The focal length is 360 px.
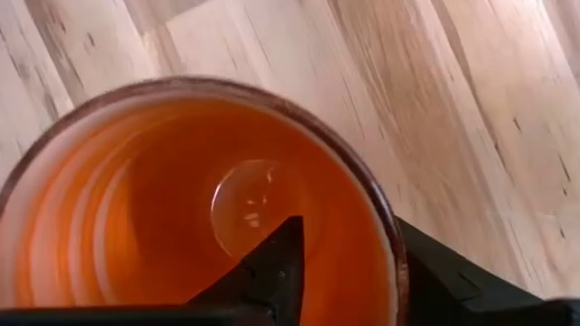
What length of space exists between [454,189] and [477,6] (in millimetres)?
86

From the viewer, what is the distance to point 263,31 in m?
0.173

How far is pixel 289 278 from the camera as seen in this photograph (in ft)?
0.230

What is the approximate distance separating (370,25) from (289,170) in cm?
7.8

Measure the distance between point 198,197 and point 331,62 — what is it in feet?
0.283

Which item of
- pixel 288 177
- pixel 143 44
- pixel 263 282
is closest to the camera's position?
pixel 263 282

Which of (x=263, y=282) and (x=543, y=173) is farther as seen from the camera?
(x=543, y=173)

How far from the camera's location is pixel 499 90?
16.4 centimetres

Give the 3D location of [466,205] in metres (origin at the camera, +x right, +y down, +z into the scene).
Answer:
(0.084, 0.020, 0.167)

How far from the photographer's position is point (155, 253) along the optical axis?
0.409ft

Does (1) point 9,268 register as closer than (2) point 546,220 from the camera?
Yes

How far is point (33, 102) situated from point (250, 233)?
12.6 cm

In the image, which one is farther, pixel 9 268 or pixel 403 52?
pixel 403 52

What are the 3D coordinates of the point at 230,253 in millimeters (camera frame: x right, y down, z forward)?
(-26, 40, 160)

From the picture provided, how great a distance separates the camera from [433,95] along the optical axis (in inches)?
6.58

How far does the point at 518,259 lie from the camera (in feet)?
0.544

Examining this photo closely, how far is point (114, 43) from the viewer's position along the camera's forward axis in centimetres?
18.0

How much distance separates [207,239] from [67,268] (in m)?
0.062

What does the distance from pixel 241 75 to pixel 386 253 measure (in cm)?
12.6

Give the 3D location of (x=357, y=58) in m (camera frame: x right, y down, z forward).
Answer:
(0.032, -0.049, 0.170)

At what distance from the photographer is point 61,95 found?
0.600ft

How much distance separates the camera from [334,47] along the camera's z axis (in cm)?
17.1

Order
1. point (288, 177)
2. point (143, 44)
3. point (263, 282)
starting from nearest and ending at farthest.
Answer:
point (263, 282) < point (288, 177) < point (143, 44)
